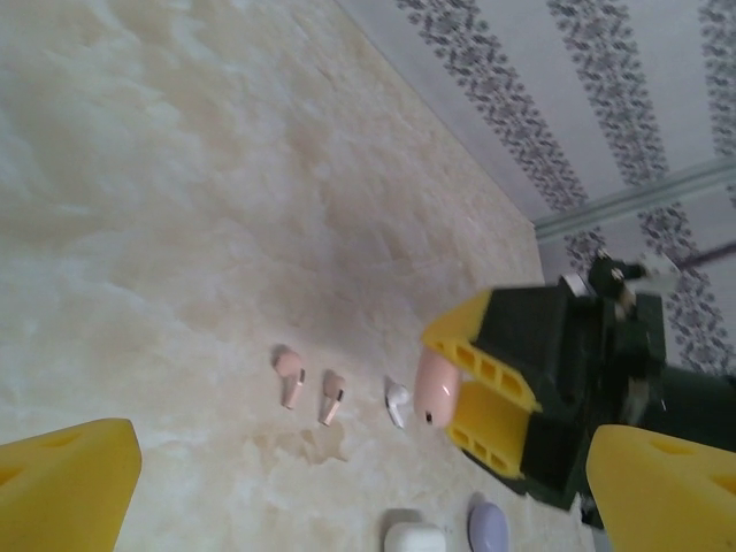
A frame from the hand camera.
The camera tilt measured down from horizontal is 33 degrees.
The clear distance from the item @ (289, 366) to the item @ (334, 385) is 2.0 centimeters.
